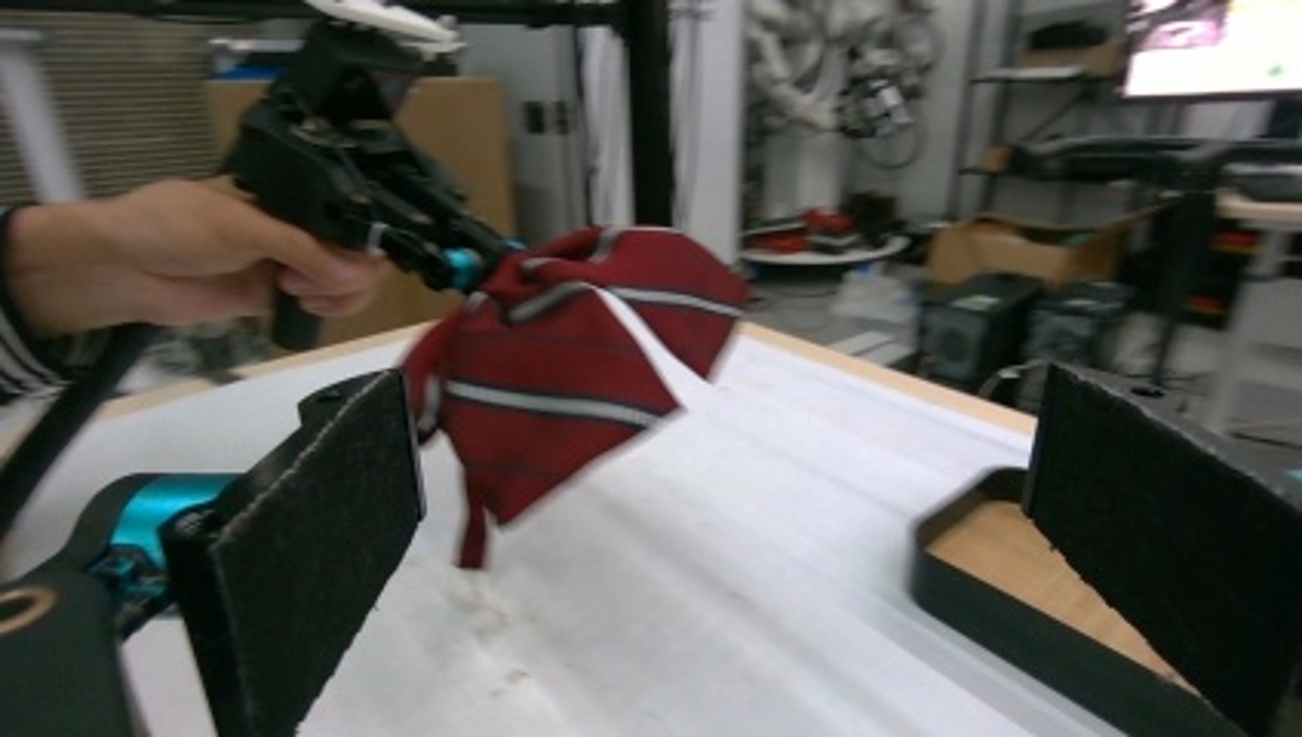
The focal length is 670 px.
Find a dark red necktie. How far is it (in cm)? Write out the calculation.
Pixel: (538, 391)
Opposite edges: (488, 282), (618, 442)
Size in pixels = √((618 − 488)² + (442 − 282)²) = 206 px
Real size ≈ 7.1 cm
Depth = focal length × real size ÷ size in pixels = 670 × 7.1 ÷ 206 = 23.1 cm
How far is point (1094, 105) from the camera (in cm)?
267.2
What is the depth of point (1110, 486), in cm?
7.9
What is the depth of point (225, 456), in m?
0.44
